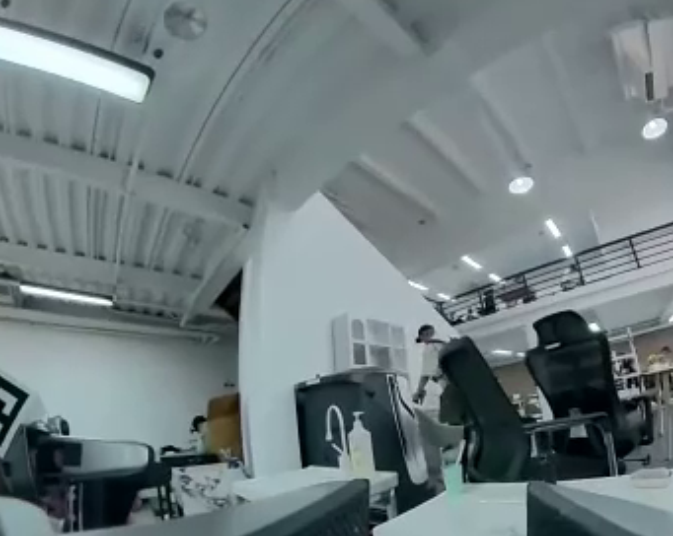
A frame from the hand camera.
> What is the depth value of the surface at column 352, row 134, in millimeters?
approx. 1853 mm
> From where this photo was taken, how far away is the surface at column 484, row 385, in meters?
approx. 0.831 m
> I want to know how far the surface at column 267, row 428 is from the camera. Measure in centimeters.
approx. 170.5 cm
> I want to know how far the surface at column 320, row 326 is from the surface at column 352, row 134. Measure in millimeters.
approx. 2045 mm
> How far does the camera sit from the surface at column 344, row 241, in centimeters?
approx. 413.4 cm
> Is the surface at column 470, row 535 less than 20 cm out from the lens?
no
